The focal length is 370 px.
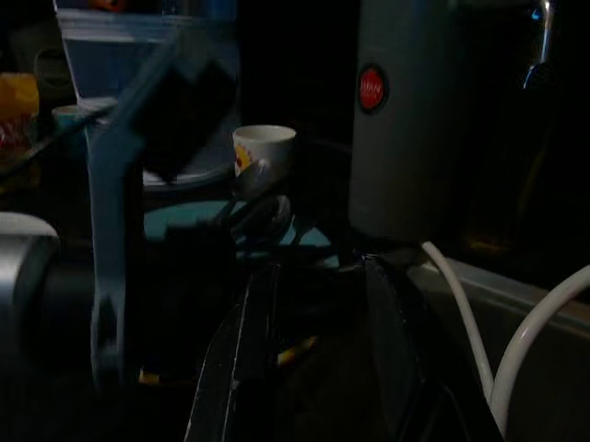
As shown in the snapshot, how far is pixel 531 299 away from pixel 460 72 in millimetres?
219

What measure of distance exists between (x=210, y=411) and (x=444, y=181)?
0.35 metres

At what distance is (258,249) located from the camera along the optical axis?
1.115ft

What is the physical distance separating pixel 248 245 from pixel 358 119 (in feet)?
0.54

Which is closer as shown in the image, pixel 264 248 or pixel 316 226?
pixel 264 248

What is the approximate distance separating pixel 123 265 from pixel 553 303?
250mm

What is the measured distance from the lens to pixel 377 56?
324 mm

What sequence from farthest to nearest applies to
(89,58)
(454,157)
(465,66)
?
(89,58)
(454,157)
(465,66)

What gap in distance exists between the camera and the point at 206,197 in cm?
48.3

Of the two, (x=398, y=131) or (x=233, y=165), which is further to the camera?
(x=233, y=165)

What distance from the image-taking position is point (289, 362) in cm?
24.6

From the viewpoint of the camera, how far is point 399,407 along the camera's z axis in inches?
2.80

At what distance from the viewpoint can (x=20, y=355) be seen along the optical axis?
0.440ft

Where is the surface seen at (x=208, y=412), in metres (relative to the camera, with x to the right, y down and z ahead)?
(-0.015, 0.034, 0.064)

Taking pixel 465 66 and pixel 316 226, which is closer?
pixel 465 66

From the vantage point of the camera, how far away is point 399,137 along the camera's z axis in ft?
1.12

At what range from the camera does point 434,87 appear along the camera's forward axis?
0.32 metres

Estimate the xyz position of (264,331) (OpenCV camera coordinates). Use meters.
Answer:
(-0.006, 0.024, 0.078)

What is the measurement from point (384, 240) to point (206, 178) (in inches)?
10.25

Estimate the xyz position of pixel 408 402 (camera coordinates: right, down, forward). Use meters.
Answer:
(0.021, 0.035, 0.068)

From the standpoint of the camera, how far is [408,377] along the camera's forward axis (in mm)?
70

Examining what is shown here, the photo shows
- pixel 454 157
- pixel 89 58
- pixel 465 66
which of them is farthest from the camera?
pixel 89 58

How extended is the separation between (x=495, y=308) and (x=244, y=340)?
353 mm
